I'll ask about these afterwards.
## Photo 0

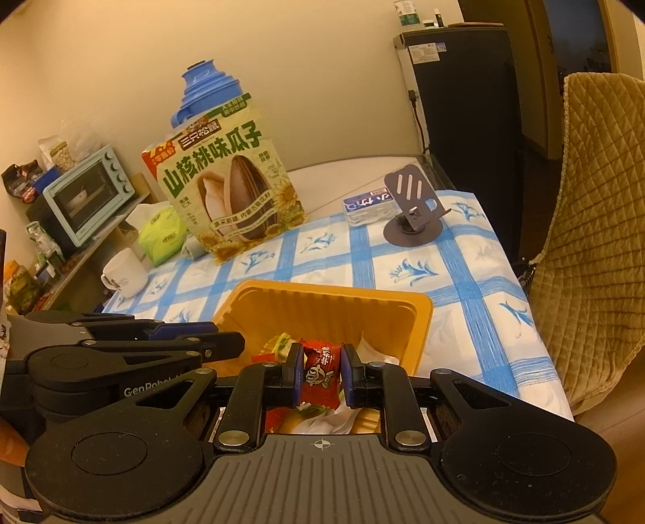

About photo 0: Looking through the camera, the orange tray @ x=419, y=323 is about 0.224 meters away.
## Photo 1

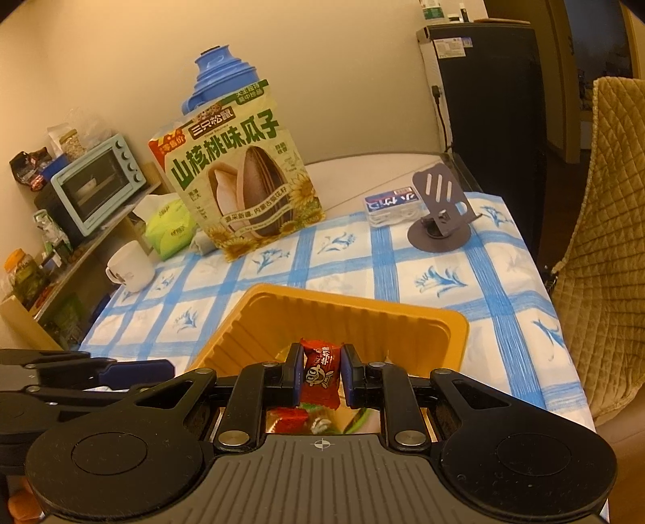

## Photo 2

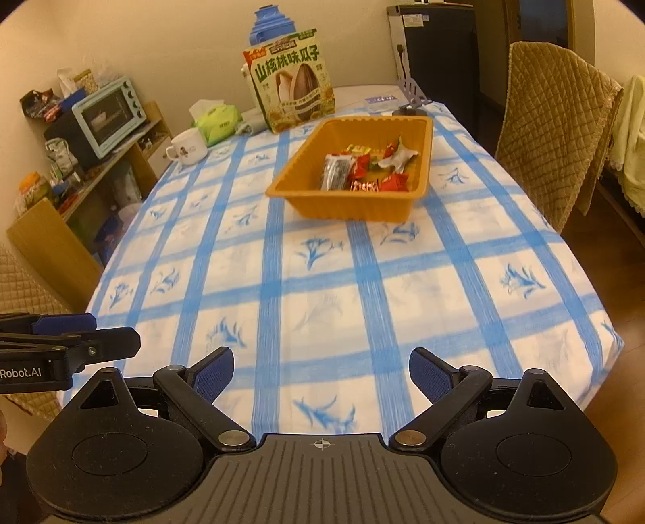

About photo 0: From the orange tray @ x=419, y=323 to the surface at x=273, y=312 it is 0.168 meters.
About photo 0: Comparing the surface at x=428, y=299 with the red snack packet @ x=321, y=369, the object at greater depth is the surface at x=428, y=299.
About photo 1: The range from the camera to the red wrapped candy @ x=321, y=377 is 0.129 meters.
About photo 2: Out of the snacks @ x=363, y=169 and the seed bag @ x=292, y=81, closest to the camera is the snacks.
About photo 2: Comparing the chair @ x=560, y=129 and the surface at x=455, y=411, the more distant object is the chair @ x=560, y=129.
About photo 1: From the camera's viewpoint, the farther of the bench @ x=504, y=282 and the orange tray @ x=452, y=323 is the bench.
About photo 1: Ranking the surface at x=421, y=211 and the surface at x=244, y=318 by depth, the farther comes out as the surface at x=421, y=211.
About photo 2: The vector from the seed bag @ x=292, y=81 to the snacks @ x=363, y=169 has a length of 0.384 meters.
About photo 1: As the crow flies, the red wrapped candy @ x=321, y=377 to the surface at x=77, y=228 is 1.248 meters.
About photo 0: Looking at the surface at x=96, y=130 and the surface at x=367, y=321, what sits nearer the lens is the surface at x=367, y=321.
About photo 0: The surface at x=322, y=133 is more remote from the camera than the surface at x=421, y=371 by 0.788 meters.
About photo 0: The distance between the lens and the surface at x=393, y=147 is 1.060 meters.
